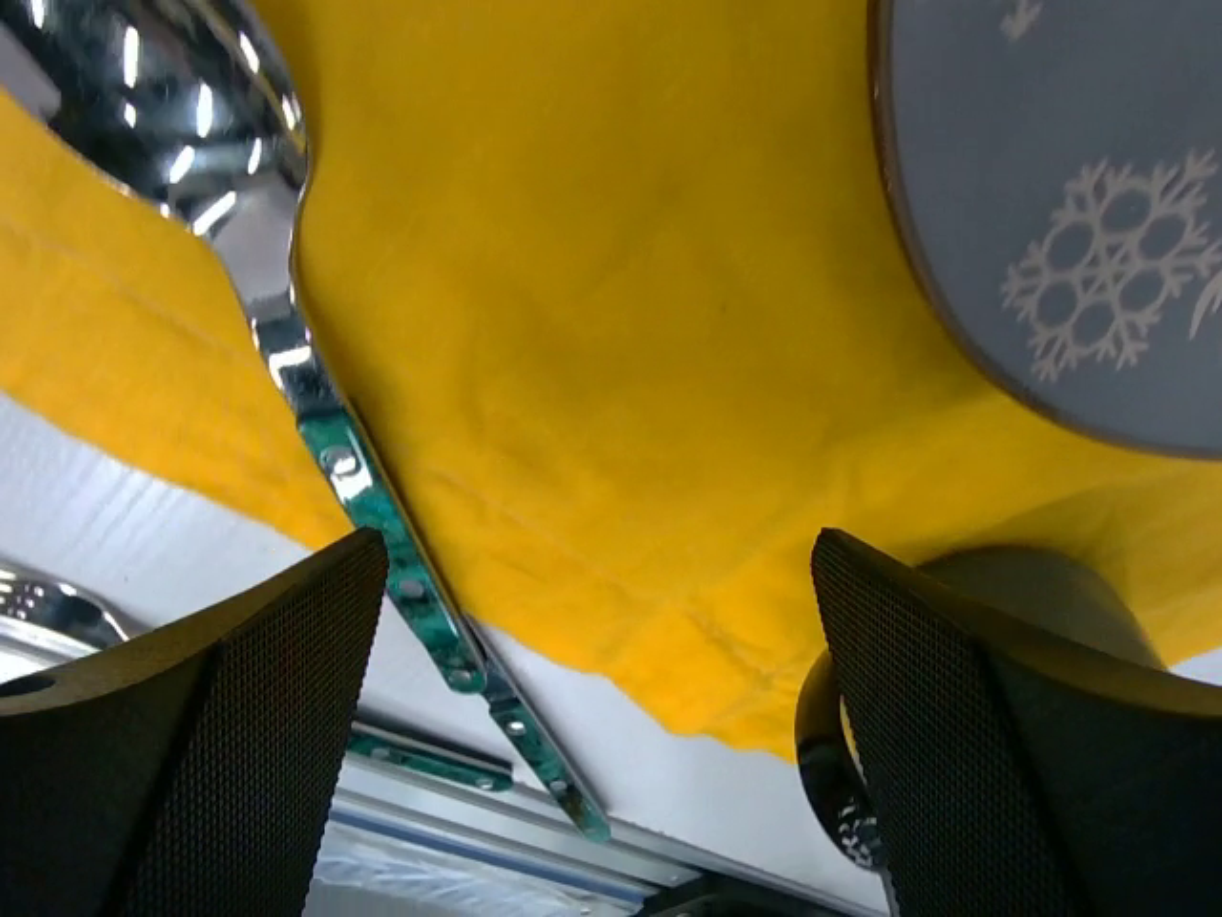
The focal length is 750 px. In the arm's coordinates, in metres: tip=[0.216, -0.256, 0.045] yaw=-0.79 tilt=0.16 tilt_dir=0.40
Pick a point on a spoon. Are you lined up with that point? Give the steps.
Spoon: pixel (172, 94)
Where the gripper would land: (588, 453)
Offset right in the picture: about -0.058 m
Offset up in the picture: about 0.082 m
Picture right, in the arm's axes = (cos(yaw), sin(yaw)) = (cos(-0.79), sin(-0.79)) = (0.704, -0.710)
Picture up, in the arm's axes = (-sin(yaw), cos(yaw)) = (0.710, 0.704)
Move = offset right * picture right + offset up * picture up = -0.058 * (0.704, -0.710) + 0.082 * (0.710, 0.704) = (0.017, 0.099) m
New position = tip + move = (0.216, -0.256) + (0.017, 0.099) = (0.233, -0.157) m
Distance to move = sqrt(0.017^2 + 0.099^2) = 0.100 m
Lined up (within 0.02 m)? 0.100 >= 0.02, so no
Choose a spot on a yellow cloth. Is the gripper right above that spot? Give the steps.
Yellow cloth: pixel (638, 344)
Where the gripper would land: (588, 453)
Offset right in the picture: about 0.011 m
Offset up in the picture: about 0.030 m
Picture right, in the arm's axes = (cos(yaw), sin(yaw)) = (cos(-0.79), sin(-0.79)) = (0.704, -0.710)
Picture up, in the arm's axes = (-sin(yaw), cos(yaw)) = (0.710, 0.704)
Move = offset right * picture right + offset up * picture up = 0.011 * (0.704, -0.710) + 0.030 * (0.710, 0.704) = (0.029, 0.013) m
New position = tip + move = (0.216, -0.256) + (0.029, 0.013) = (0.245, -0.243) m
Distance to move = sqrt(0.029^2 + 0.013^2) = 0.032 m
Lined up (within 0.02 m)? 0.032 >= 0.02, so no
